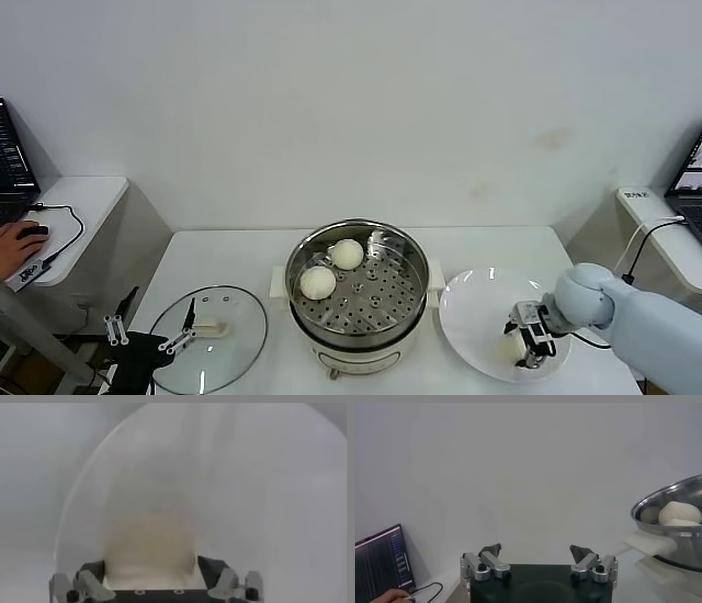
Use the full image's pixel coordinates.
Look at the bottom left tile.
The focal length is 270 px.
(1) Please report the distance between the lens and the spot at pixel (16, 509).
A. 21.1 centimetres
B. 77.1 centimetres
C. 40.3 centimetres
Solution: A
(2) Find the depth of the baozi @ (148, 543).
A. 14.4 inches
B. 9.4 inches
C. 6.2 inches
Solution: B
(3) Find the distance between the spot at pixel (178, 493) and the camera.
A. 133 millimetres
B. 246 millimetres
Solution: B
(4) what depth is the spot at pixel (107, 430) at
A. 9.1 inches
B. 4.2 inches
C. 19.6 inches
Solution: A
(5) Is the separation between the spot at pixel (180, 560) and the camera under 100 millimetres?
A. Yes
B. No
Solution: B
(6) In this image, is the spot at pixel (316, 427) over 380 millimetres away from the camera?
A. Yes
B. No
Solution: B
